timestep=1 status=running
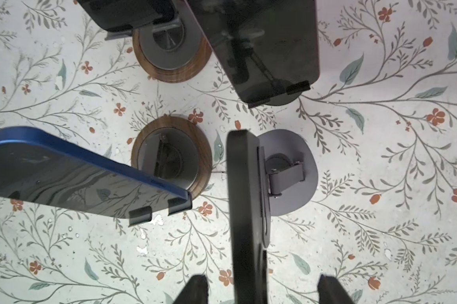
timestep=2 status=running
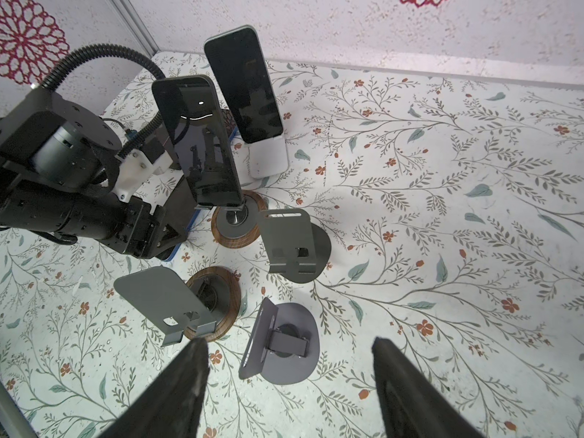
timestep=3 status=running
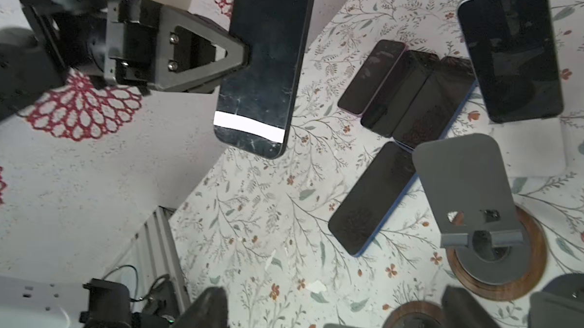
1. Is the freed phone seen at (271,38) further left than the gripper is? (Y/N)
Y
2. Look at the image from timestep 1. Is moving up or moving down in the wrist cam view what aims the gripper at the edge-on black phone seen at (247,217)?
Shift up, then it points at the edge-on black phone seen at (247,217).
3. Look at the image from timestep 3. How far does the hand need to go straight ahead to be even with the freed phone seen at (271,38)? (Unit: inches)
Close to 7.7 inches.
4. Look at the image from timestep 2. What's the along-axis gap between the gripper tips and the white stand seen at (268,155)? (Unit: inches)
Around 14.2 inches forward.
